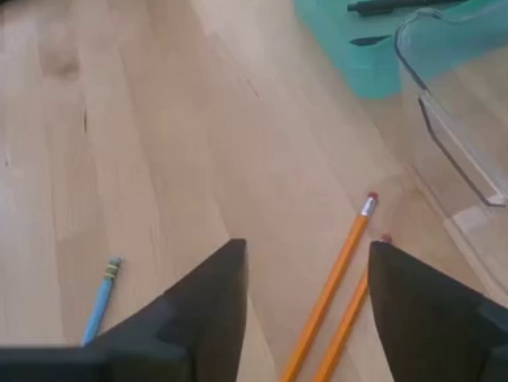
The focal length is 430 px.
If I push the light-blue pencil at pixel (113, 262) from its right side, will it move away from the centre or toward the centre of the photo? Away from the centre
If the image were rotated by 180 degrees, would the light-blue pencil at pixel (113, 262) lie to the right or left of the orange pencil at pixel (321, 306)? Right
